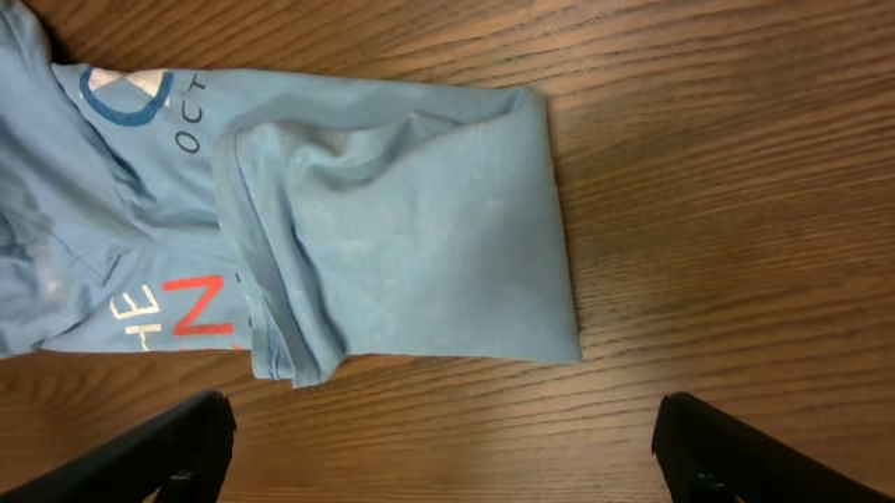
the cloth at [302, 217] camera range:
0.244 m
the cloth left or right of hand:
left
